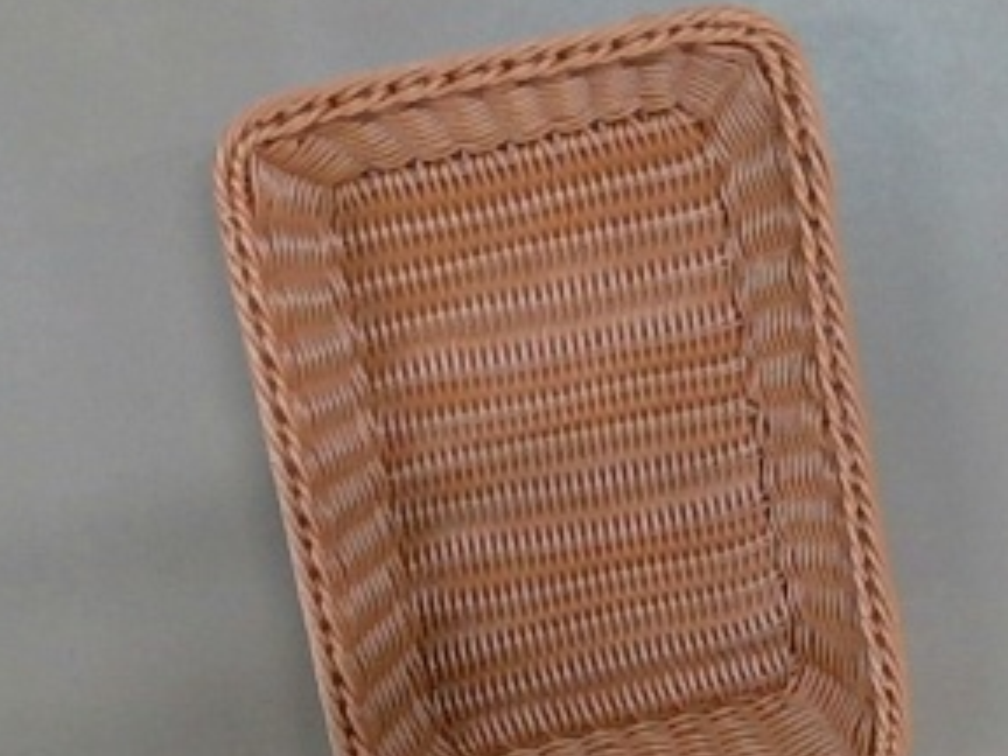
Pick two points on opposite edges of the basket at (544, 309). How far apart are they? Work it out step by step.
Physical size ≈ 24.1 cm
Opposite edges: (285, 509), (854, 392)
Apparent size = √((854 − 285)² + (509 − 392)²) = 581 px
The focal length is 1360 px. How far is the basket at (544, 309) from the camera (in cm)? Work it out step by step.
Depth = focal length × physical size / apparent size = 1360 × 24.1 / 581 = 56.4 cm
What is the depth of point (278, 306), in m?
0.566
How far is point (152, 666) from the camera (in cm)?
64.2
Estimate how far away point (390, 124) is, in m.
0.565
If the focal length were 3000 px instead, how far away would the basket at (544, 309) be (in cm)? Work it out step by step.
Depth = focal length × physical size / apparent size = 3000 × 24.1 / 581 = 124.4 cm
